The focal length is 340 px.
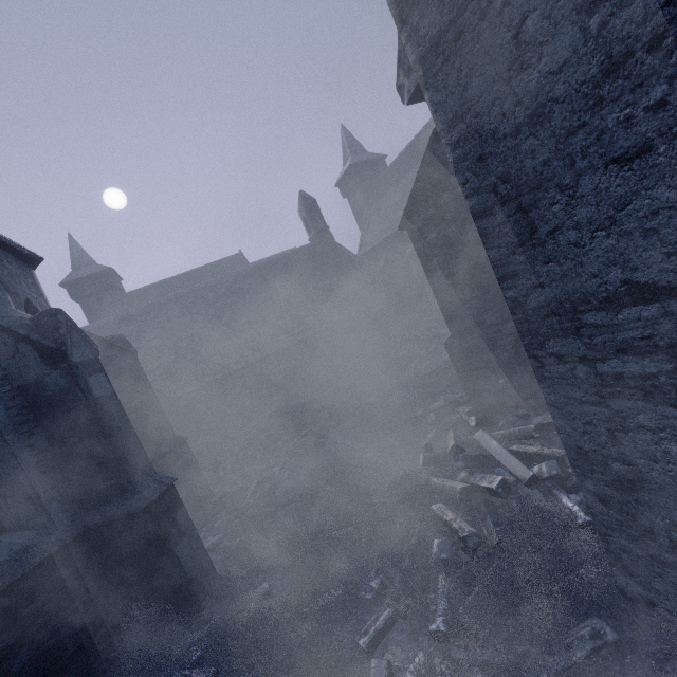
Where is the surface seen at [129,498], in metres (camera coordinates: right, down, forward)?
(-3.21, 2.47, 5.21)

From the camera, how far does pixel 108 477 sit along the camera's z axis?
5238 millimetres

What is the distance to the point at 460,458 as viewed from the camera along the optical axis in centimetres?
555

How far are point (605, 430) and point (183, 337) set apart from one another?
20851mm

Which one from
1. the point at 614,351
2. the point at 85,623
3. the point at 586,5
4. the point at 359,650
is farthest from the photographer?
the point at 85,623

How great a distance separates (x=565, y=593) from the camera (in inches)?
143

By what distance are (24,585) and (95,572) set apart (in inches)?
33.1

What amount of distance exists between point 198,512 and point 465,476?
22.3 ft

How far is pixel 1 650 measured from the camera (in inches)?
162

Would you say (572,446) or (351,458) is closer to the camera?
(572,446)

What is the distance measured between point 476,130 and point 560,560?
15.0 feet

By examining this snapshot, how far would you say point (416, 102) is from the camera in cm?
645

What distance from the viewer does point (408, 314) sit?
21812mm

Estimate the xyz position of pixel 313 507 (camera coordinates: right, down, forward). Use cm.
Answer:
(-54, 369, 740)

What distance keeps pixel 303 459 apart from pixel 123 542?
5459mm

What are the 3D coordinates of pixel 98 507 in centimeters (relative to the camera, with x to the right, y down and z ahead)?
(-374, 263, 529)

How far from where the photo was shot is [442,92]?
279 centimetres

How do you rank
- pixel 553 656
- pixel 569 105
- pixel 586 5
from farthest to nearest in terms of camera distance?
pixel 553 656 → pixel 569 105 → pixel 586 5

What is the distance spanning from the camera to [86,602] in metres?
4.89

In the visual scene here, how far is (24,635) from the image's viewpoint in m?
4.31

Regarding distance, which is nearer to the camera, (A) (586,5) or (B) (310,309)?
(A) (586,5)

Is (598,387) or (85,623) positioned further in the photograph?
(85,623)

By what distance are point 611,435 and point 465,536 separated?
2539 millimetres
